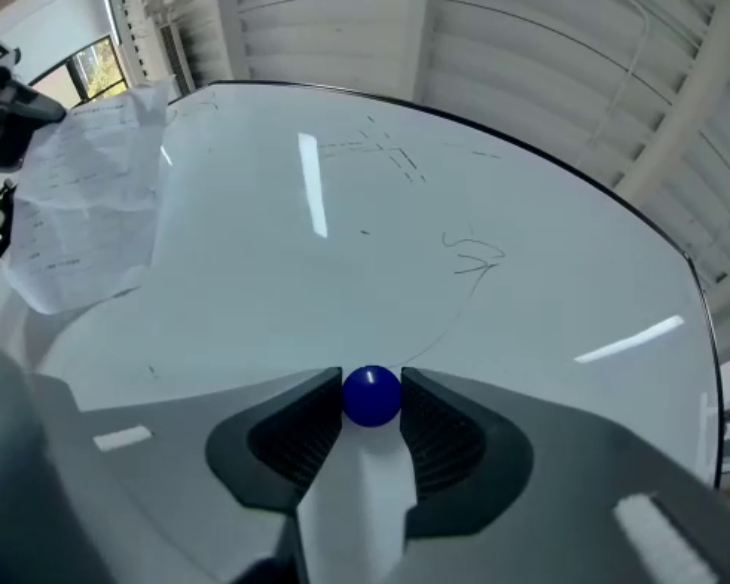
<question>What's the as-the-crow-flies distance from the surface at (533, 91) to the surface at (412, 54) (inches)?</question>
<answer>29.5 in</answer>
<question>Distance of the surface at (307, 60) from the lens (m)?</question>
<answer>1.226 m</answer>
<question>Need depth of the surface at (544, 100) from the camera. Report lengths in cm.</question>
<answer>78.9 cm</answer>
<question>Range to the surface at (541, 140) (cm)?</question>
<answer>99.3 cm</answer>
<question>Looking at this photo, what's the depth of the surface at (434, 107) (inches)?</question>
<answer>46.5 in</answer>
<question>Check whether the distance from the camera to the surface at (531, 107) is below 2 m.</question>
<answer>yes</answer>
